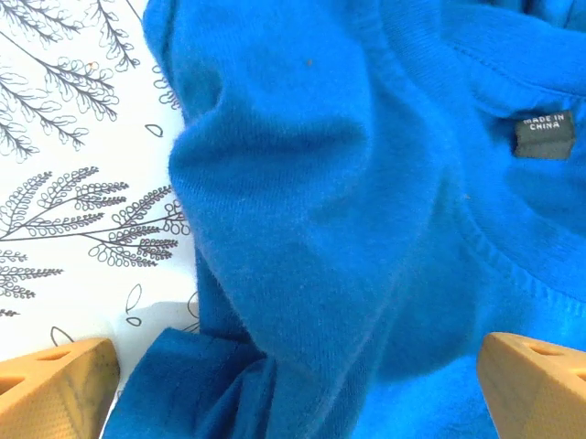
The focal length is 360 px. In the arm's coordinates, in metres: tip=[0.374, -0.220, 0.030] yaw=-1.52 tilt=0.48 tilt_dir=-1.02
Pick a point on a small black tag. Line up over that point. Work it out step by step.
Small black tag: at (544, 136)
Where the gripper would land: (296, 353)
Error right in the image ≈ 0.087 m
Error up in the image ≈ 0.053 m
Image right, in the arm's axes = (cos(yaw), sin(yaw)) = (cos(-1.52), sin(-1.52)) = (0.051, -0.999)
Image up, in the arm's axes = (-sin(yaw), cos(yaw)) = (0.999, 0.051)
Move = error right × image right + error up × image up = 0.087 × (0.051, -0.999) + 0.053 × (0.999, 0.051) = (0.057, -0.084) m
New position = tip + move = (0.374, -0.220) + (0.057, -0.084) = (0.431, -0.304) m
Length of the move = √(0.057² + (-0.084)²) = 0.102 m
Already lined up (within 0.02 m)? 0.102 ≥ 0.02, so no
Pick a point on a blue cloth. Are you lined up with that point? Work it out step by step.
Blue cloth: at (375, 98)
Where the gripper would land: (296, 353)
Error right in the image ≈ 0.027 m
Error up in the image ≈ 0.064 m
Image right, in the arm's axes = (cos(yaw), sin(yaw)) = (cos(-1.52), sin(-1.52)) = (0.051, -0.999)
Image up, in the arm's axes = (-sin(yaw), cos(yaw)) = (0.999, 0.051)
Move = error right × image right + error up × image up = 0.027 × (0.051, -0.999) + 0.064 × (0.999, 0.051) = (0.065, -0.024) m
New position = tip + move = (0.374, -0.220) + (0.065, -0.024) = (0.439, -0.244) m
Length of the move = √(0.065² + (-0.024)²) = 0.069 m
Lined up (within 0.02 m)? 0.069 ≥ 0.02, so no
